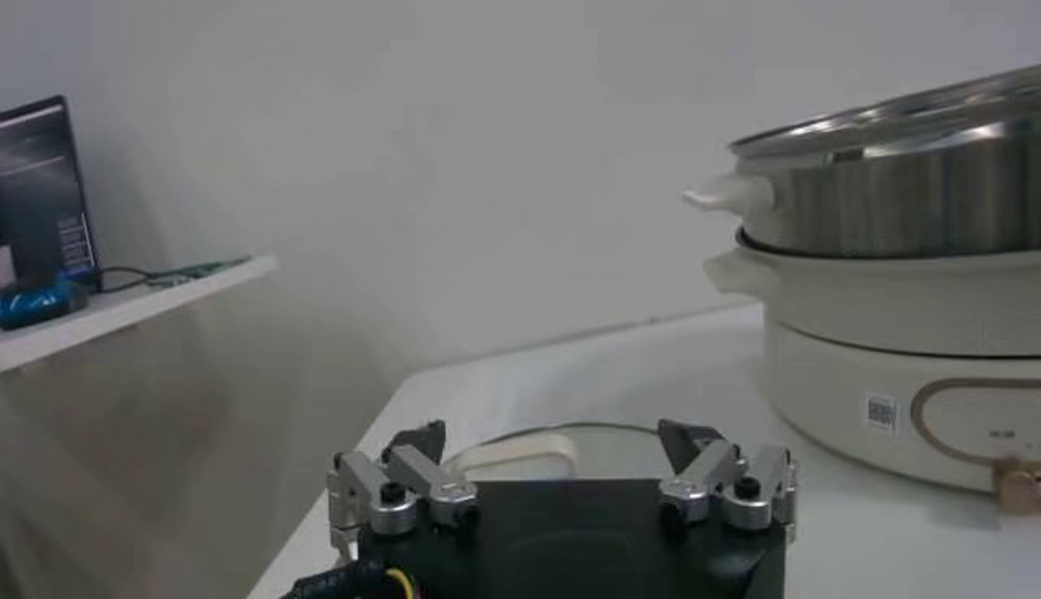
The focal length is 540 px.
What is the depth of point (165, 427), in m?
0.844
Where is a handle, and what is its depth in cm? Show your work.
Pixel: (739, 194)
Endpoints: (683, 196), (773, 196)
Span in the image = 773 - 683 = 90 px
Actual span ≈ 6.2 cm
Distance from the camera = focal length · actual span / span in the image = 540 · 6.2 / 90 = 37.2 cm
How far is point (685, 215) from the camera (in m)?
0.682
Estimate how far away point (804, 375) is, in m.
0.365
